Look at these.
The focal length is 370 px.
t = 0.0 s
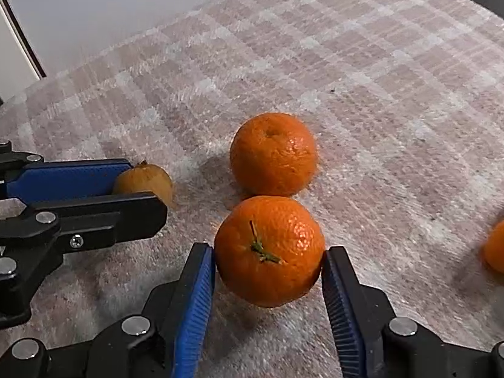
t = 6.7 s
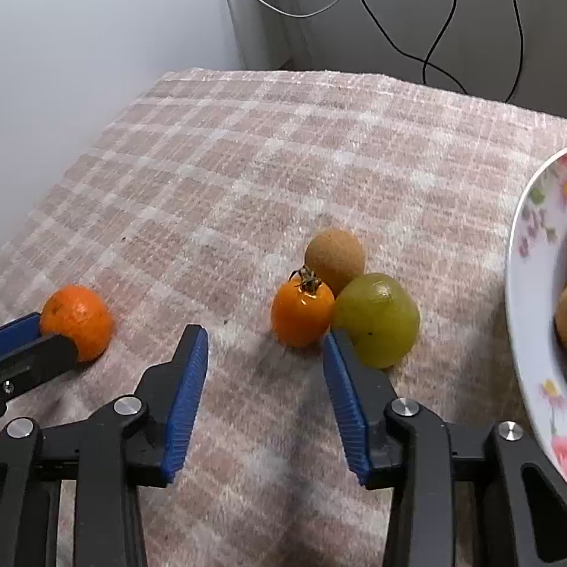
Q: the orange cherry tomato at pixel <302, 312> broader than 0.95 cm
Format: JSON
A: {"estimate": true}
